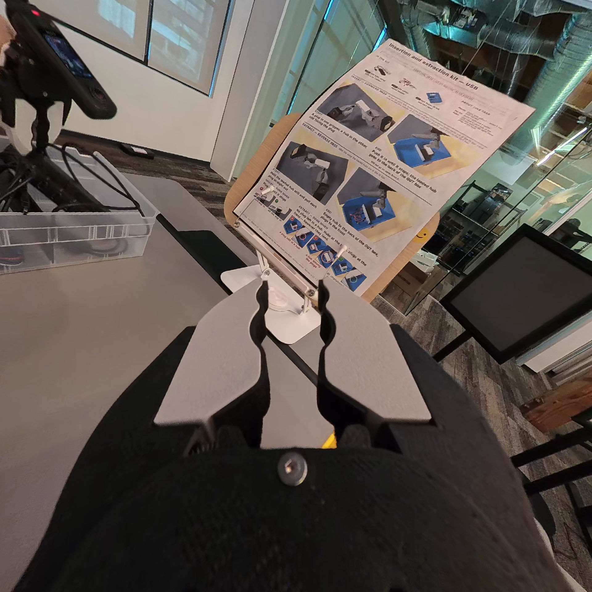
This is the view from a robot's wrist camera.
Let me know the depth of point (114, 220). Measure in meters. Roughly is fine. 0.38 m
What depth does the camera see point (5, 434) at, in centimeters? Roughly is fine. 23 cm
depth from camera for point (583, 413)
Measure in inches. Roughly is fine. 20 in
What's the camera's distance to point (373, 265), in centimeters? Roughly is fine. 38 cm
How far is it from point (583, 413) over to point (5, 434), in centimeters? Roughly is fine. 92 cm
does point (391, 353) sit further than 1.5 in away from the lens Yes
